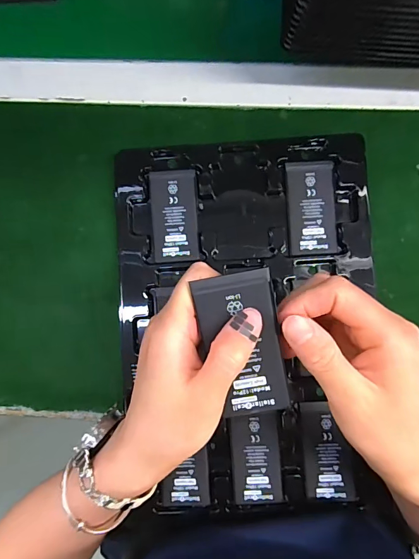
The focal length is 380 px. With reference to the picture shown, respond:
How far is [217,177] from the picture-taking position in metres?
0.355

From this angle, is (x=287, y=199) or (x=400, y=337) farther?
(x=287, y=199)

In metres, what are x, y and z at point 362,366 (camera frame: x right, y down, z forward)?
(0.083, 0.048, 0.211)

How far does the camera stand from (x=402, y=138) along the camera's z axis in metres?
0.363

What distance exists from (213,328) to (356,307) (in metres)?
0.077

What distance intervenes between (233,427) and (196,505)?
3.00 inches

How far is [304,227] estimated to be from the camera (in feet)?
1.151

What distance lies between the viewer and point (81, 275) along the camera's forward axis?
1.199 feet

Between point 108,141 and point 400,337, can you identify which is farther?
point 108,141

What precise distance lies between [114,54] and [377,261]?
0.542 m

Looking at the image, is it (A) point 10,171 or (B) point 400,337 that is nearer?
(B) point 400,337

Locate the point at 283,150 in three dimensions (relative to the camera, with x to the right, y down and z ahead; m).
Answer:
(0.068, -0.118, 0.356)

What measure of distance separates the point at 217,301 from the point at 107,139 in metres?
0.246

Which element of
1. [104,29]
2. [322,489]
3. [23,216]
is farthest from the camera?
[104,29]

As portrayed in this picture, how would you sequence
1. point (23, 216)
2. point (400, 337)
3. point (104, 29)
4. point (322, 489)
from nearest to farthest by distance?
point (400, 337), point (322, 489), point (23, 216), point (104, 29)

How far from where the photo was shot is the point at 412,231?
35.6 cm

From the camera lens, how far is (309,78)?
14.57 inches

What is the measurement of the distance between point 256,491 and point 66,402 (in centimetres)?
18.9

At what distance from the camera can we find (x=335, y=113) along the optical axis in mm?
367

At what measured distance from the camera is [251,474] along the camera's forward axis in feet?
1.093

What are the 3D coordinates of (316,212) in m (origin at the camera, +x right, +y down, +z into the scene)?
(0.097, -0.061, 0.351)

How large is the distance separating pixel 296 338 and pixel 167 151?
0.227m

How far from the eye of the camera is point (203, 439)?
0.694 feet
